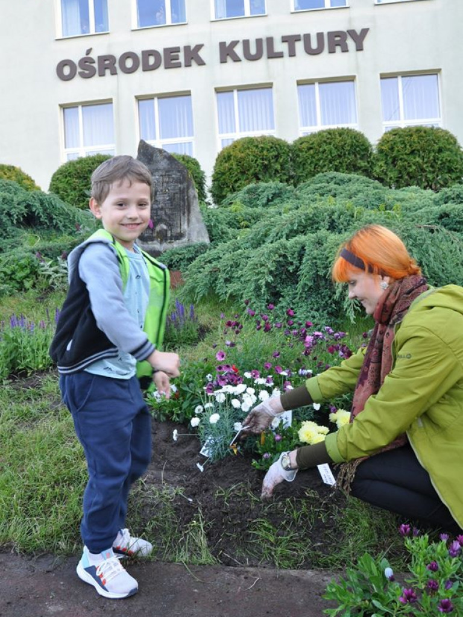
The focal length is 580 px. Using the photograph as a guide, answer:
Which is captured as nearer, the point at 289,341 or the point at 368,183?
the point at 289,341

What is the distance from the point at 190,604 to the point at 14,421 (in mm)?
1766

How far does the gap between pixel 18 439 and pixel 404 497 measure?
2.05 metres

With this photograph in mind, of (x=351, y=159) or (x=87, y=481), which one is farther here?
(x=351, y=159)

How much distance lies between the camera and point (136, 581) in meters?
2.20

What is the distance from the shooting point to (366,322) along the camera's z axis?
4.53 metres

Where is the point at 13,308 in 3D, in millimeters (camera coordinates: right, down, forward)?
(-2139, -3, 5719)

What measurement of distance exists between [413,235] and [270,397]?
1.97 metres

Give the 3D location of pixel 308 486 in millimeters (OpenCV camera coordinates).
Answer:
(365, 838, 2742)

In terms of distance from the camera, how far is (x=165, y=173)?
7.40 meters

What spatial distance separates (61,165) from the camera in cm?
1423

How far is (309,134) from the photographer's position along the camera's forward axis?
1296 cm

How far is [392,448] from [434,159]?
34.8ft

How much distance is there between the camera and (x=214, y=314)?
16.7 ft

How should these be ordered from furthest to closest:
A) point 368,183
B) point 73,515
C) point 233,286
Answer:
1. point 368,183
2. point 233,286
3. point 73,515

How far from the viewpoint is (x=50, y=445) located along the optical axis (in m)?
3.13

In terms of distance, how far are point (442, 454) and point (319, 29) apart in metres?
14.2

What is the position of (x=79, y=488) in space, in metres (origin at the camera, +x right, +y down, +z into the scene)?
(-0.73, 0.86, 2.78)

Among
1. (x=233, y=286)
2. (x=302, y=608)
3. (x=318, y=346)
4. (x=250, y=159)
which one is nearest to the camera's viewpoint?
(x=302, y=608)

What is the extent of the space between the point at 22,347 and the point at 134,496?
1815 mm

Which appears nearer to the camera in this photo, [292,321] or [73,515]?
[73,515]

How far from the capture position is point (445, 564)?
160 cm

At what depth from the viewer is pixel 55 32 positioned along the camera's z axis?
14.9 metres
